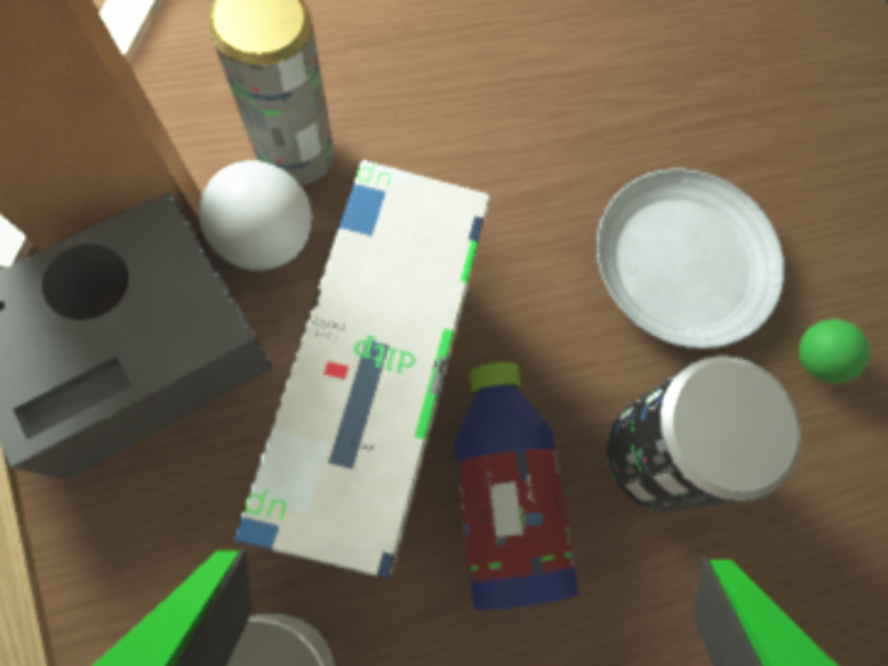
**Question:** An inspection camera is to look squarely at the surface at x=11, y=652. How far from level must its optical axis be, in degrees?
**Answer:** 90

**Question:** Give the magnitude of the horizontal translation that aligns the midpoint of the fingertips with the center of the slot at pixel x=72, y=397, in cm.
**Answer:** 21

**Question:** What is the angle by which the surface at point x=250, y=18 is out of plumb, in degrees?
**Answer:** 90

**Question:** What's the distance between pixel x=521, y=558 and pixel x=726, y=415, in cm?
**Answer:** 13

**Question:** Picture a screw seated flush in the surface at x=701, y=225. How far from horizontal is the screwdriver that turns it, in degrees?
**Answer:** 90

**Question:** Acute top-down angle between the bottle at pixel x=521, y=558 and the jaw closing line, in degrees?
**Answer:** 81

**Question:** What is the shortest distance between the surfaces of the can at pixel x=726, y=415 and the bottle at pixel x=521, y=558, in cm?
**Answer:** 4

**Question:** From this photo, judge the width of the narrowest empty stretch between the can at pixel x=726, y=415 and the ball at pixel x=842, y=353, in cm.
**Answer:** 8

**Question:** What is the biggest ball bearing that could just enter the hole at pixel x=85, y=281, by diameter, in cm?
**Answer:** 4

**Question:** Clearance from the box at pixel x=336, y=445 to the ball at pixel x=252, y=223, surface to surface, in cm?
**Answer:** 4

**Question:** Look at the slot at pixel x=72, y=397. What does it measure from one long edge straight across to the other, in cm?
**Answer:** 2

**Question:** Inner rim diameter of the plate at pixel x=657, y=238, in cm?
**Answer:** 13

